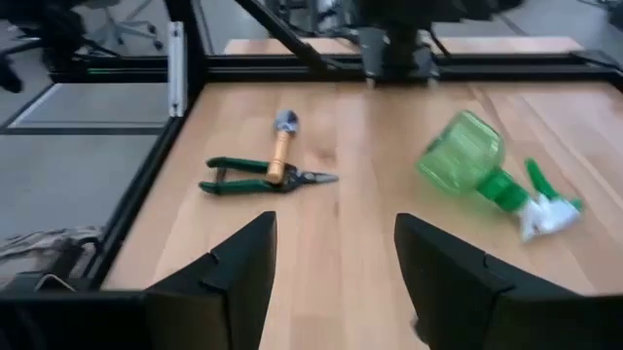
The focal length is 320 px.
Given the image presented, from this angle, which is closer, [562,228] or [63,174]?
[562,228]

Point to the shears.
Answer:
(258,178)

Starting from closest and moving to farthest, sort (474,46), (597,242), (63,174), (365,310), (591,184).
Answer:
1. (365,310)
2. (597,242)
3. (591,184)
4. (474,46)
5. (63,174)

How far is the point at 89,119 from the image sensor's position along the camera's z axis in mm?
1914

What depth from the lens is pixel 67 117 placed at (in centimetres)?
193.6

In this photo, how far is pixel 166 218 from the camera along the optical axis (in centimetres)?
36.2

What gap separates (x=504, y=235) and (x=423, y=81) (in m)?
0.308

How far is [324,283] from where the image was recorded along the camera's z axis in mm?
301

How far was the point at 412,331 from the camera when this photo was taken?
269mm

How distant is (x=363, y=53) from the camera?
22.92 inches

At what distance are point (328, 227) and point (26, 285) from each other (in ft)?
0.864

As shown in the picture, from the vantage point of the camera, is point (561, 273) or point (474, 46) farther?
point (474, 46)

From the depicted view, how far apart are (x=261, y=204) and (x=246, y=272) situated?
0.305m

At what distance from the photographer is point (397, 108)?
0.502 m

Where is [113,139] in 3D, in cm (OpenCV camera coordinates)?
(-110.7, -19.6, 177.4)

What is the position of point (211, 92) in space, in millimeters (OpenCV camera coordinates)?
(-171, -142, 551)

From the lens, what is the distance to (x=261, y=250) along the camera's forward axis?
81 millimetres

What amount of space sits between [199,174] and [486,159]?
337 mm
